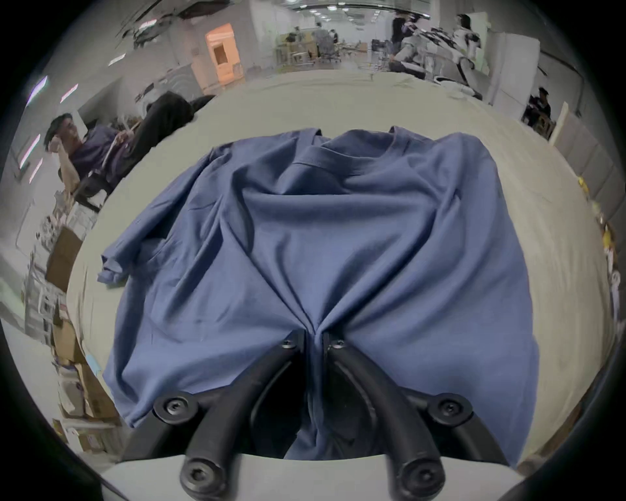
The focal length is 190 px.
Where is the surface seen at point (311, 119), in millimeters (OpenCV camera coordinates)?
(-2, -210, 248)

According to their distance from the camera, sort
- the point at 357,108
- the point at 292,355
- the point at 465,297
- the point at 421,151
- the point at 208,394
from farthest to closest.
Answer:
the point at 357,108 > the point at 421,151 > the point at 465,297 > the point at 292,355 > the point at 208,394

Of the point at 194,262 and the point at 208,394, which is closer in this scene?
the point at 208,394

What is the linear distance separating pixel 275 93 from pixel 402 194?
490 millimetres

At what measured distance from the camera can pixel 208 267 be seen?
14.8 cm

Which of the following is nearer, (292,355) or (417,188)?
(292,355)

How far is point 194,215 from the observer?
162 millimetres

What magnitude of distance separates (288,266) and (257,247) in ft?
0.100

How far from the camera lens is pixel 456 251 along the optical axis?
0.114m

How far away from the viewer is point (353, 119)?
0.770 feet

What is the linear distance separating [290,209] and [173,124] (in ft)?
1.915

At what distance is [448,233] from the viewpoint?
119 mm

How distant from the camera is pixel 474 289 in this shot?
0.349 ft

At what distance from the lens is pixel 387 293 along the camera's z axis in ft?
0.376

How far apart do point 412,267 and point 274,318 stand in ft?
0.328

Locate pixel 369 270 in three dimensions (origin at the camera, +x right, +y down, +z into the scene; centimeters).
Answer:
(3.8, 1.3, 12.2)

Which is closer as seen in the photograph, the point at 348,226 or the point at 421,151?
the point at 348,226

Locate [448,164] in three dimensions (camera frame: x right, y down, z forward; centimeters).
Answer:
(13.7, -8.8, 14.2)

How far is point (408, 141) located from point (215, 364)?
0.277 m

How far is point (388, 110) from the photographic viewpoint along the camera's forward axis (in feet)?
0.824

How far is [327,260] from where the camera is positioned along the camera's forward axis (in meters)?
0.130

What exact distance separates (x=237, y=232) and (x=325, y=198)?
0.078 metres

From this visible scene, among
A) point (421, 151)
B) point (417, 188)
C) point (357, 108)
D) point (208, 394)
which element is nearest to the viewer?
point (208, 394)
